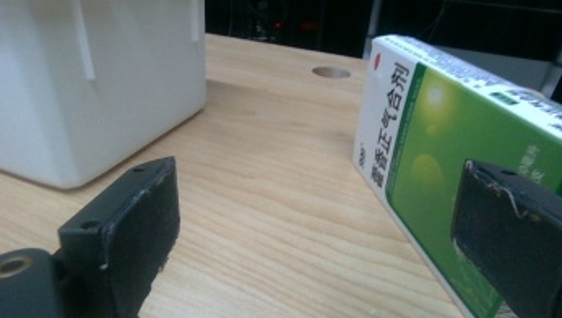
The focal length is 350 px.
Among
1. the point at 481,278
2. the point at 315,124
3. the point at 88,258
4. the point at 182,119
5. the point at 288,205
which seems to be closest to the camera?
the point at 88,258

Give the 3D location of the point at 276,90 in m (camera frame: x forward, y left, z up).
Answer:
(0.391, 0.005, 0.076)

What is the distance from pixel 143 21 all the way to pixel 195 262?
153 millimetres

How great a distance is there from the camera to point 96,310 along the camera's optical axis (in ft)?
0.211

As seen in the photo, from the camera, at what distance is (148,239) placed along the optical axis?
7.8cm

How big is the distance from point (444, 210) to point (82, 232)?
15.5cm

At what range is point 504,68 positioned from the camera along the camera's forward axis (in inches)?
59.48

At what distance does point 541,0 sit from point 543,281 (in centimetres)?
174.0

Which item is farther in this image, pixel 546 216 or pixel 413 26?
pixel 413 26

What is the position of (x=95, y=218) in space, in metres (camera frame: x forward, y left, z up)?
(0.065, 0.035, -0.011)

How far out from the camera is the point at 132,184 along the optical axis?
0.260 feet

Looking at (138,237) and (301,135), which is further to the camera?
(301,135)

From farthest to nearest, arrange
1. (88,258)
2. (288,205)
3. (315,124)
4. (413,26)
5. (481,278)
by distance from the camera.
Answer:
(413,26) → (315,124) → (288,205) → (481,278) → (88,258)

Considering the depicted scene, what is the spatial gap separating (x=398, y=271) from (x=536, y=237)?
0.119 metres

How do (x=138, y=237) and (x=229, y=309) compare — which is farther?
(x=229, y=309)

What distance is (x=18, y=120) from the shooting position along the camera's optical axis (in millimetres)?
192

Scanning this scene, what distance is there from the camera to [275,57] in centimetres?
49.8

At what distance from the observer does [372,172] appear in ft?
0.770

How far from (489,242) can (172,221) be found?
0.078 metres

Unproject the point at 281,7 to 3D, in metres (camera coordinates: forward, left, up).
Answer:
(1.784, -0.004, 0.766)

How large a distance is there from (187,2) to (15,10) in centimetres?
12.4

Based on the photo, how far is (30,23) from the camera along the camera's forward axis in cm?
16.1

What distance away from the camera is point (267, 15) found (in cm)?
183.1
